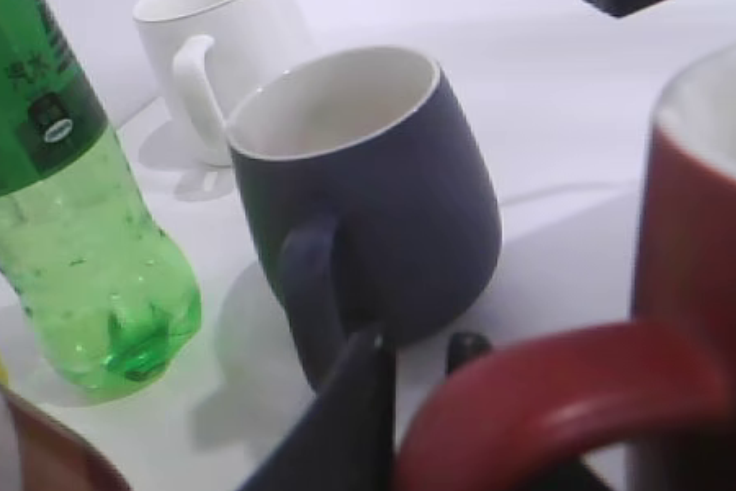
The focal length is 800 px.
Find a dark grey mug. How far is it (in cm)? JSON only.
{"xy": [376, 203], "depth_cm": 25.0}
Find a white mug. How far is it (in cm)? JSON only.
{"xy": [213, 54], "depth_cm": 40.4}
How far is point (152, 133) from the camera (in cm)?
50.3
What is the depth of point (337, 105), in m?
0.309
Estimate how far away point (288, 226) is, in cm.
25.4
